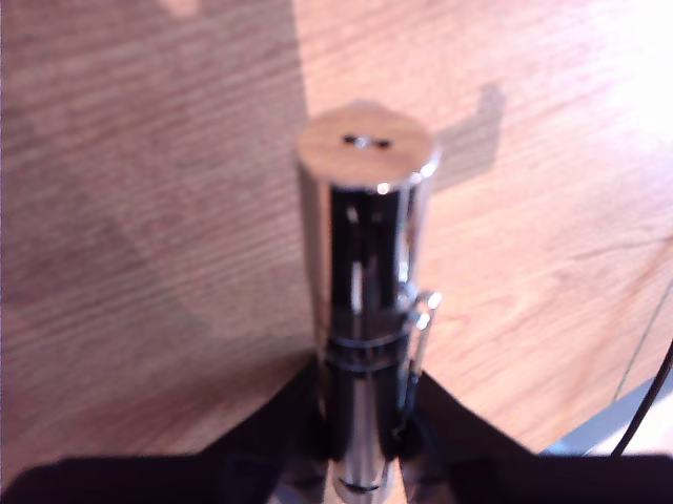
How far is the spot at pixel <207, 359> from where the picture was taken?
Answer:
12.1 centimeters.
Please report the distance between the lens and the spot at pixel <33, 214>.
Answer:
8.7 centimeters.
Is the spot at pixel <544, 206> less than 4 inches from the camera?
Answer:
No.
